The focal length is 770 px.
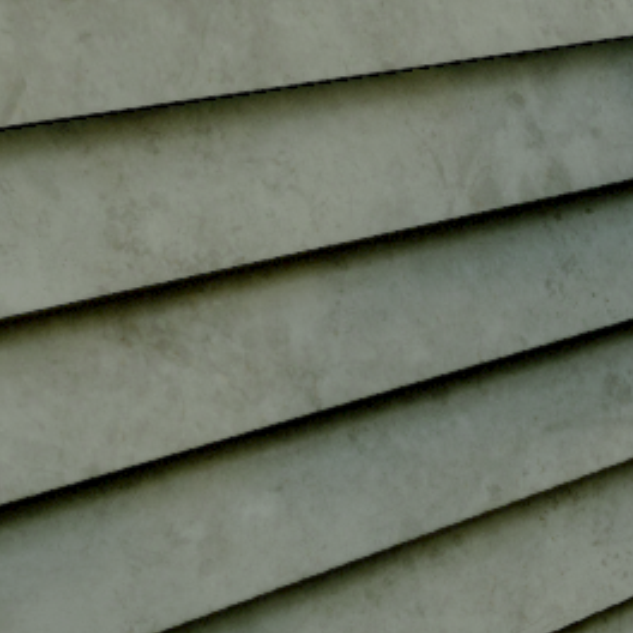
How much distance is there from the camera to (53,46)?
1230 mm

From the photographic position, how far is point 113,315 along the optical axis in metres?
1.21

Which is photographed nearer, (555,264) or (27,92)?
(27,92)

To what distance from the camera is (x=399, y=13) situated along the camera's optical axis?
4.37 ft

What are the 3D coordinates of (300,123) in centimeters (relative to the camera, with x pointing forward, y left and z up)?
(129, 1, 30)

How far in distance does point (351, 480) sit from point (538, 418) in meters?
0.35

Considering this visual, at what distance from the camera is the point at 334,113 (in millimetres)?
1302

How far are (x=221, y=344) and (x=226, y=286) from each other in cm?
9

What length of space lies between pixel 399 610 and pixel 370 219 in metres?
0.65

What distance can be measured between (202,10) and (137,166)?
0.86 feet

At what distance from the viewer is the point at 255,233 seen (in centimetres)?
125

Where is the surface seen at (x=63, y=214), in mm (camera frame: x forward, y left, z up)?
(1210, 347, 136)

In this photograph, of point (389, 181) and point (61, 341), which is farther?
point (389, 181)

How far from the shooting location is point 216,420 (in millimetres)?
1208

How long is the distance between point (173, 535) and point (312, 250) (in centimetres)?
49

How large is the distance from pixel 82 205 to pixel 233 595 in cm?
62

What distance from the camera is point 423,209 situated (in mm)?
1300

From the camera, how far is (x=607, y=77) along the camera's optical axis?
1.40 metres

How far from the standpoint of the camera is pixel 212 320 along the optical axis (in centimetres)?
123

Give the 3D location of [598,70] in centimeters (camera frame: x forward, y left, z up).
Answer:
(140, -53, 45)
